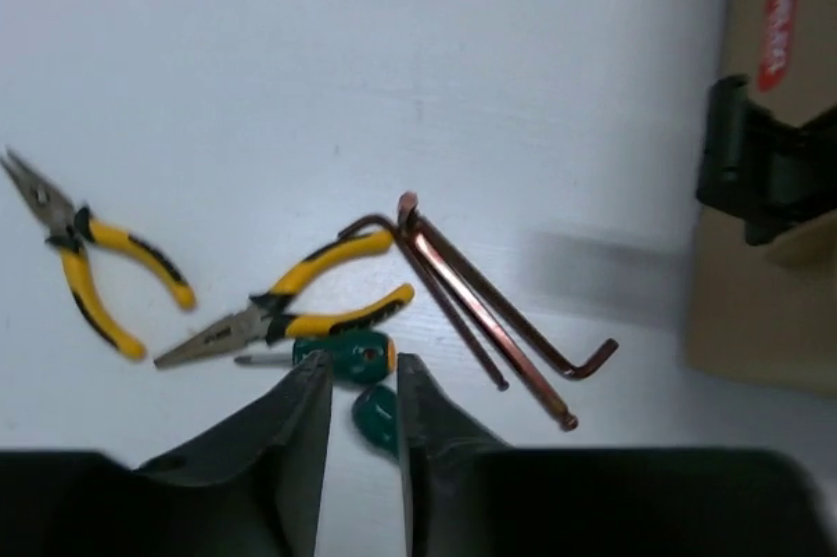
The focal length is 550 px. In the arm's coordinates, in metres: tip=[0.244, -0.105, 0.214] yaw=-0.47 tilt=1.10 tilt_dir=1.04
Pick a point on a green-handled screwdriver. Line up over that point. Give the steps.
Green-handled screwdriver: pixel (363, 354)
Spot straight below the gripper: (340, 396)
Gap right in the picture ≈ 0.013 m
Gap up in the picture ≈ 0.023 m
Picture right, in the arm's axes = (cos(yaw), sin(yaw)) = (cos(-0.47), sin(-0.47)) = (0.892, -0.453)
Picture up, in the arm's axes = (-sin(yaw), cos(yaw)) = (0.453, 0.892)
Move = gap right × picture right + gap up × picture up = 0.013 × (0.892, -0.453) + 0.023 × (0.453, 0.892) = (0.022, 0.015) m
New position = tip + move = (0.244, -0.105) + (0.022, 0.015) = (0.266, -0.090) m
Distance to move = √(0.022² + 0.015²) = 0.027 m
Already lined up (within 0.02 m)? 0.027 ≥ 0.02, so no
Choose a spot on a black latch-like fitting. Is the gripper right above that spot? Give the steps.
Black latch-like fitting: pixel (768, 172)
Spot straight below the gripper: (340, 396)
Gap right in the picture ≈ 0.177 m
Gap up in the picture ≈ 0.089 m
Picture right, in the arm's axes = (cos(yaw), sin(yaw)) = (cos(-0.47), sin(-0.47)) = (0.892, -0.453)
Picture up, in the arm's axes = (-sin(yaw), cos(yaw)) = (0.453, 0.892)
Move = gap right × picture right + gap up × picture up = 0.177 × (0.892, -0.453) + 0.089 × (0.453, 0.892) = (0.198, -0.001) m
New position = tip + move = (0.244, -0.105) + (0.198, -0.001) = (0.442, -0.106) m
Distance to move = √(0.198² + (-0.001)²) = 0.198 m
Lined up (within 0.02 m)? 0.198 ≥ 0.02, so no
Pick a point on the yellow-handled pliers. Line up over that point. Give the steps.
Yellow-handled pliers: pixel (71, 227)
Spot straight below the gripper: (340, 396)
Gap right in the picture ≈ -0.171 m
Gap up in the picture ≈ 0.104 m
Picture right, in the arm's axes = (cos(yaw), sin(yaw)) = (cos(-0.47), sin(-0.47)) = (0.892, -0.453)
Picture up, in the arm's axes = (-sin(yaw), cos(yaw)) = (0.453, 0.892)
Move = gap right × picture right + gap up × picture up = -0.171 × (0.892, -0.453) + 0.104 × (0.453, 0.892) = (-0.105, 0.170) m
New position = tip + move = (0.244, -0.105) + (-0.105, 0.170) = (0.139, 0.065) m
Distance to move = √((-0.105)² + 0.170²) = 0.200 m
Already lined up (within 0.02 m)? 0.200 ≥ 0.02, so no
